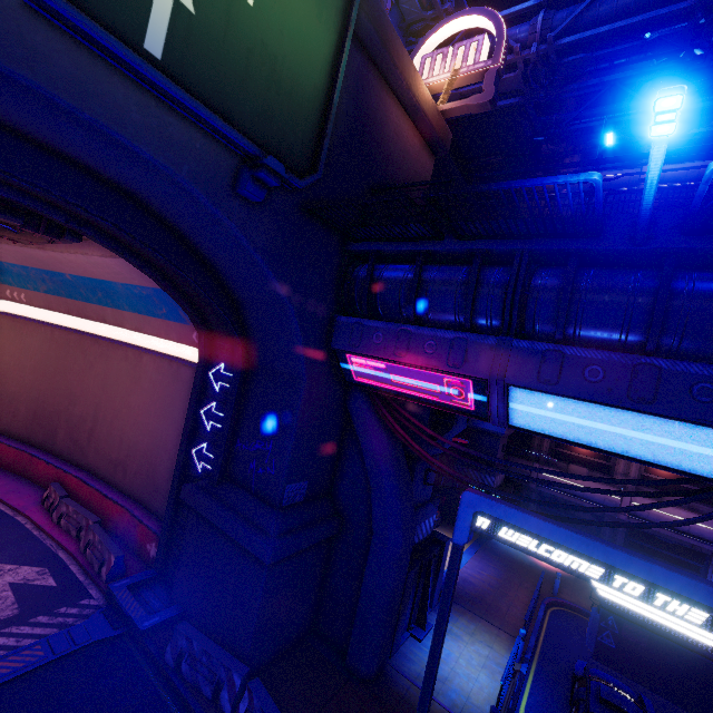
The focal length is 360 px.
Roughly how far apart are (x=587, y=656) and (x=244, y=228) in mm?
19343

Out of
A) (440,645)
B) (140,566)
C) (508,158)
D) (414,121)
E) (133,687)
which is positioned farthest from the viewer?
(508,158)

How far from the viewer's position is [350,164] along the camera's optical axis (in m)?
10.2

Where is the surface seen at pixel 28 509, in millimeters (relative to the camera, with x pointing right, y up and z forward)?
(-14042, -6556, 15258)

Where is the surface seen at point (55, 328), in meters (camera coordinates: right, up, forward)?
(-15.63, 1.47, 18.48)

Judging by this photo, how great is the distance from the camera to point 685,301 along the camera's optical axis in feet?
20.9

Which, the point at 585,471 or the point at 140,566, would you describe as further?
the point at 585,471

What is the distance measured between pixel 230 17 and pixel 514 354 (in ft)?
27.1

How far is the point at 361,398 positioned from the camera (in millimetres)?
11758

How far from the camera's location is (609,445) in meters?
7.34

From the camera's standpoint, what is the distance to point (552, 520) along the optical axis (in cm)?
593

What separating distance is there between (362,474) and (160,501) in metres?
8.80

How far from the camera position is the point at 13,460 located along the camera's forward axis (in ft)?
59.0

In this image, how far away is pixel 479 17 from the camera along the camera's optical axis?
42.2 ft

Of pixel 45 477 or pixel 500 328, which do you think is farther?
pixel 45 477

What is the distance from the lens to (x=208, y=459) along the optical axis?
1222cm

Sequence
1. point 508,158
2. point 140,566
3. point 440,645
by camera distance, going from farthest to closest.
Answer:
point 508,158
point 140,566
point 440,645

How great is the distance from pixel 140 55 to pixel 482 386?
854 cm

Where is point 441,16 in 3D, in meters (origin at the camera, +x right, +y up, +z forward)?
(3.50, 13.98, 14.64)

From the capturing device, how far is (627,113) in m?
17.9

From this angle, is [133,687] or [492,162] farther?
[492,162]

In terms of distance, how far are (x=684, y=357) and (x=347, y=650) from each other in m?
12.1

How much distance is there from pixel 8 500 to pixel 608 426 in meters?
22.5
